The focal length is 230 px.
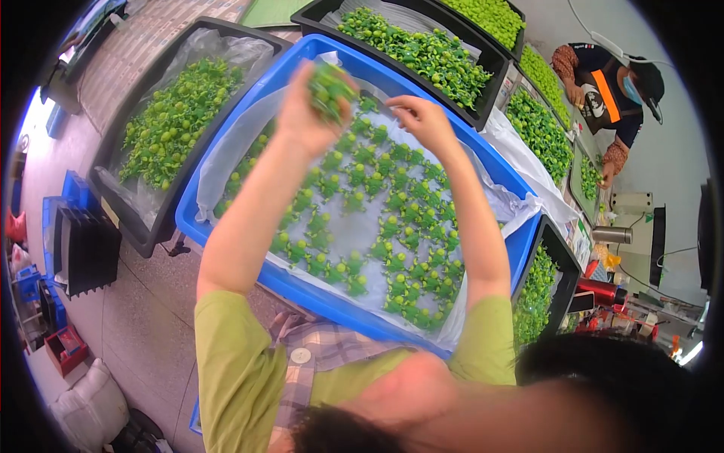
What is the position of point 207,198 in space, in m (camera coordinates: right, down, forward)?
(-0.242, -0.062, 0.305)

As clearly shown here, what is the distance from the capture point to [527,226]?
417 millimetres

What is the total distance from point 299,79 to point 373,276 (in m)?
0.336

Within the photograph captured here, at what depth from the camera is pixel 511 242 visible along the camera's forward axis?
430 mm

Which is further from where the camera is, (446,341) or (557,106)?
(557,106)

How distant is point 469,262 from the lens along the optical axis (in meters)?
0.325

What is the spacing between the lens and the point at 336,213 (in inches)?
15.87

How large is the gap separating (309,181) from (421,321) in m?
0.335

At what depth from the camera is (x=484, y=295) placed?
11.91 inches

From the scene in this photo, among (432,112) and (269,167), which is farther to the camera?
(432,112)

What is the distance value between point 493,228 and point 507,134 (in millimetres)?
263

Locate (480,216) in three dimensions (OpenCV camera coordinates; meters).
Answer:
(0.170, -0.030, 0.301)

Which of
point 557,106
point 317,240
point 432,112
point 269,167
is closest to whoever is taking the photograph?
point 269,167

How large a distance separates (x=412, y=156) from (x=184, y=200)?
0.397 metres

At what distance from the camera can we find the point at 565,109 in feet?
1.673

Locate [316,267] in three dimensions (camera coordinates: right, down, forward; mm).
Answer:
(-76, 50, 386)

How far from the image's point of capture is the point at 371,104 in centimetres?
38.7

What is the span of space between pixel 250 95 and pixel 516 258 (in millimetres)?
591

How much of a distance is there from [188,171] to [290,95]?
198 mm

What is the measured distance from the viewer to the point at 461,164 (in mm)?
288

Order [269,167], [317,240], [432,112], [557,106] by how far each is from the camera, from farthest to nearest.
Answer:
[557,106]
[317,240]
[432,112]
[269,167]

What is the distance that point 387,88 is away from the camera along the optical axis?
0.356 metres
